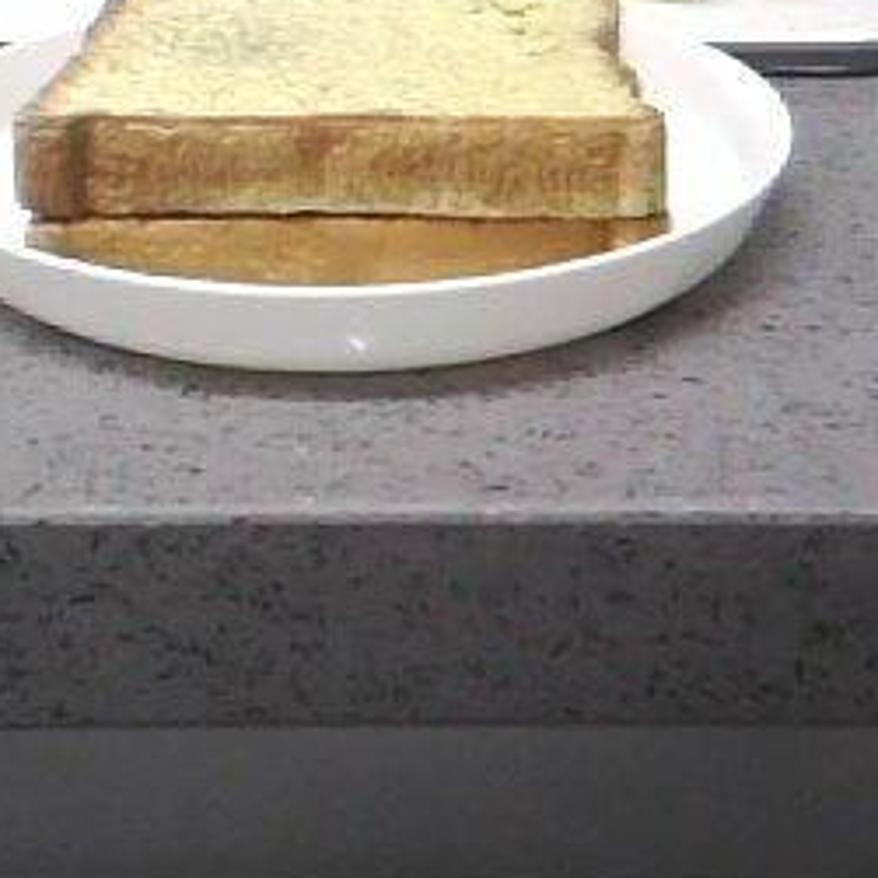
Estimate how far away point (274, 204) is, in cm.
30.4
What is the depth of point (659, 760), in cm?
30.2
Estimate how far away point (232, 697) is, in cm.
27.1
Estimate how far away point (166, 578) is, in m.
0.262
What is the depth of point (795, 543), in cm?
26.1
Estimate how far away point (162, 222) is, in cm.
30.6
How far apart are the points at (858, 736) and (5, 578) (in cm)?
14.9
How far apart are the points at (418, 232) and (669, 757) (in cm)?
10.2
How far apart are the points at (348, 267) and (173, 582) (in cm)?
7.2
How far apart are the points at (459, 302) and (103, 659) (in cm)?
8.0
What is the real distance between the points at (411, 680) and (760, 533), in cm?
5.9
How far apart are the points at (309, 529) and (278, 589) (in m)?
0.011
